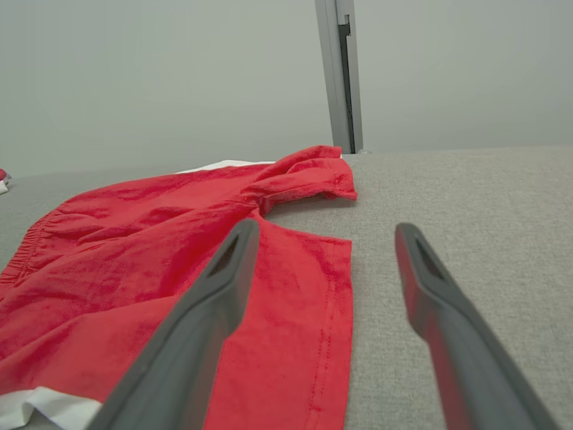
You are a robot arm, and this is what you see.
[INFO] the spot at (228, 163) ↔ the spot at (359, 254) distance (centimeters): 28
[INFO] the spot at (384, 10) ↔ the spot at (273, 246) distance (centimeters): 53
[INFO] the spot at (55, 400) ↔ the spot at (360, 144) distance (centimeters): 66
[INFO] the spot at (359, 254) camera depth (centimeters): 26
